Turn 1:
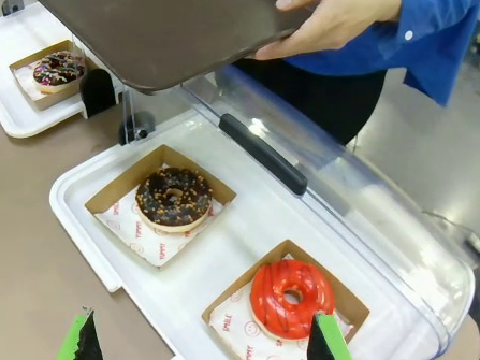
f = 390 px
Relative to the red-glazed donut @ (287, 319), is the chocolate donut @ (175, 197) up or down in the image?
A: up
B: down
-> A
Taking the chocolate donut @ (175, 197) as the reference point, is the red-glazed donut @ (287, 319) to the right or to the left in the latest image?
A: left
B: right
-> B
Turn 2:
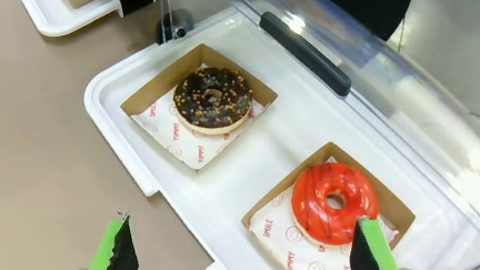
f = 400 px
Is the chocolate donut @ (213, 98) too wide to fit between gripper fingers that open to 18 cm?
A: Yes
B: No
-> B
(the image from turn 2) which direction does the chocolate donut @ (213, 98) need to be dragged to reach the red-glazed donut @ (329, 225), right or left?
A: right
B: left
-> A
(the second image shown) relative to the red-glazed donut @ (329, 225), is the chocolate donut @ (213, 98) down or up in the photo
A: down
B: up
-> B
